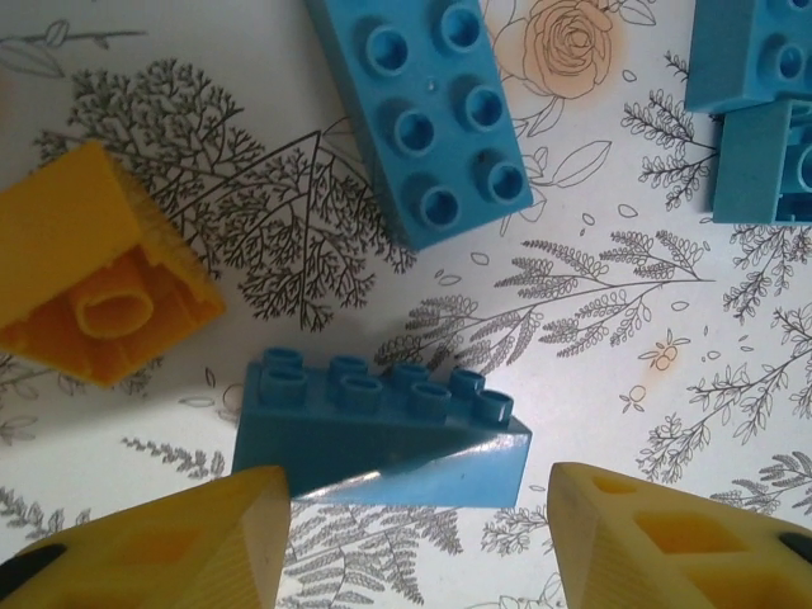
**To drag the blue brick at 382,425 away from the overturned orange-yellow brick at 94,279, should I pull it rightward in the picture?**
Yes.

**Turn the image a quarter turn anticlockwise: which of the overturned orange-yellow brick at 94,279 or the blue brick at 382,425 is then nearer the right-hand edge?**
The blue brick.

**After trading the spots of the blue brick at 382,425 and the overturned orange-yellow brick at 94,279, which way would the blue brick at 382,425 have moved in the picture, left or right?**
Left.

